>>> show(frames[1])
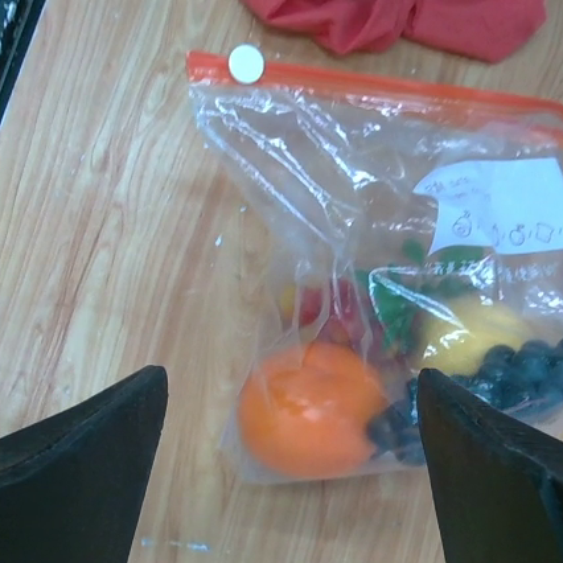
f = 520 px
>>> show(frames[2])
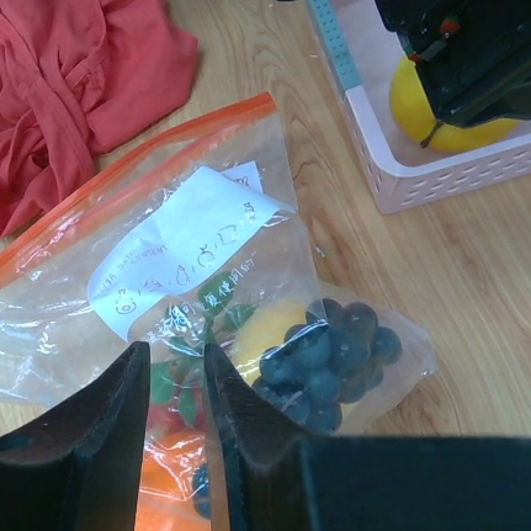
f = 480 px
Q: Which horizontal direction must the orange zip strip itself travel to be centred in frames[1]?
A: Left.
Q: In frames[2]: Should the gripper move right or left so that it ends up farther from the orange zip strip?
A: Right.
